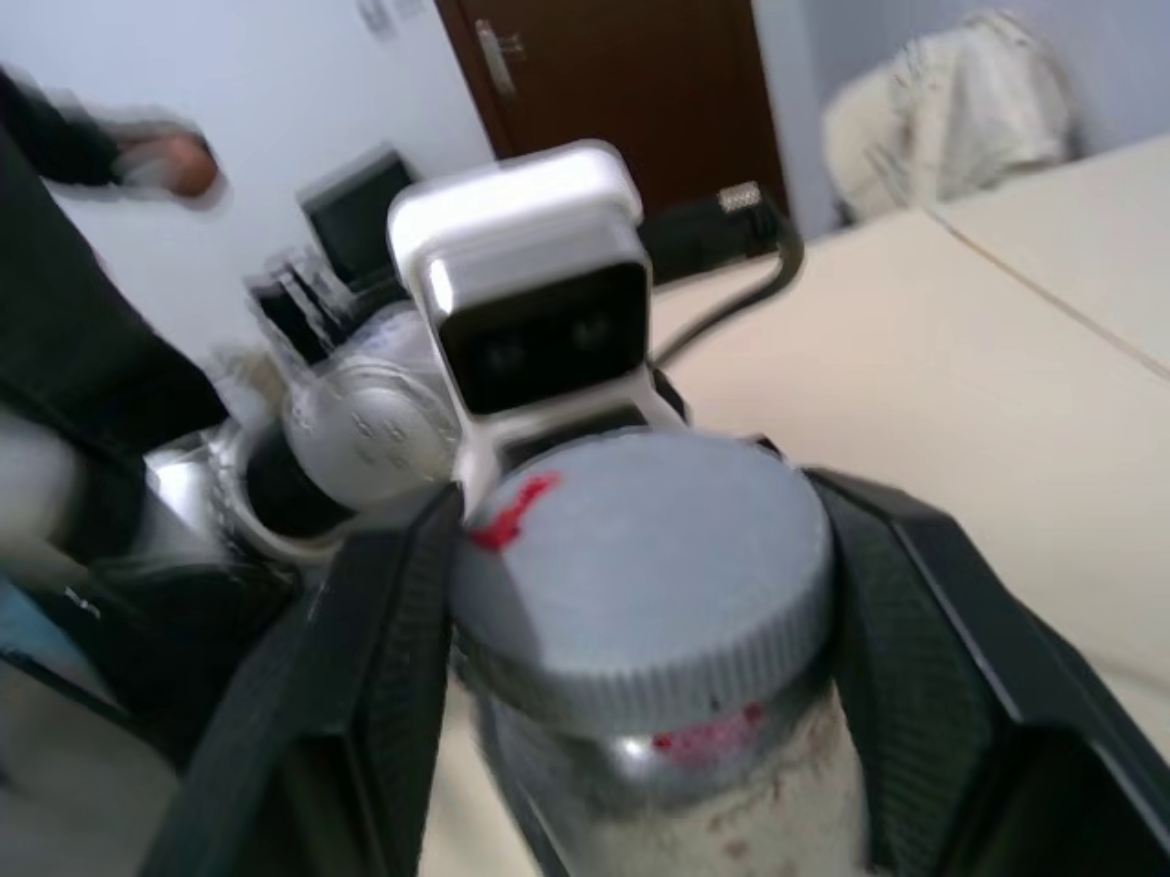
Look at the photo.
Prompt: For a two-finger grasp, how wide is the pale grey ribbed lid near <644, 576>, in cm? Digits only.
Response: 4.3

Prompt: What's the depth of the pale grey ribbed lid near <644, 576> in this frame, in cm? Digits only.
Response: 8.1

